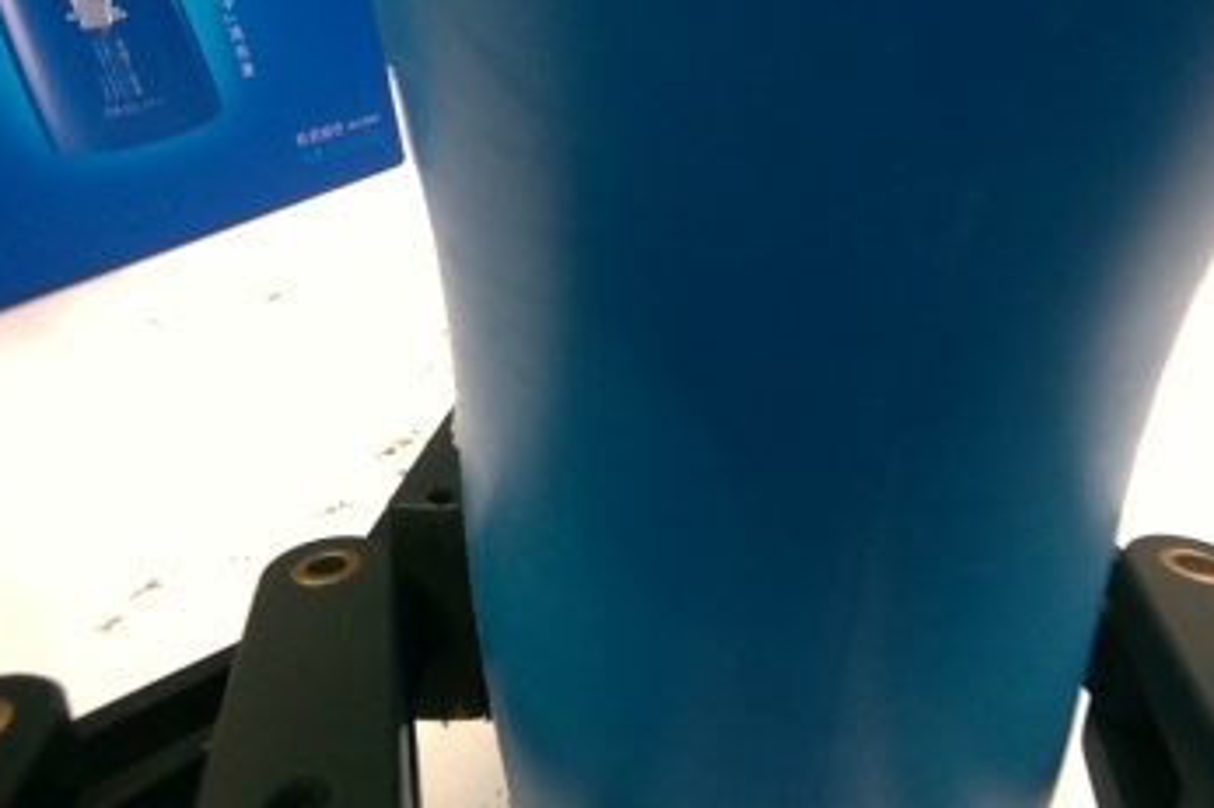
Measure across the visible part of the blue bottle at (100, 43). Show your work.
Real span ~ 6.2 cm
Endpoints: (23, 73), (183, 12)
Span in pixels = sqrt((183 - 23)**2 + (73 - 12)**2) = 171 px
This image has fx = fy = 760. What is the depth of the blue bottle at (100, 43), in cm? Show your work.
Depth = focal length * real span / span in pixels = 760 * 6.2 / 171 = 27.6 cm
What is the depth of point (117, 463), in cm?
21.3
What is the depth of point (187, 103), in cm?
31.7
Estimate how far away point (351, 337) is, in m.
0.264
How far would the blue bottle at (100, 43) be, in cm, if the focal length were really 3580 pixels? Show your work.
Depth = focal length * real span / span in pixels = 3580 * 6.2 / 171 = 129.8 cm
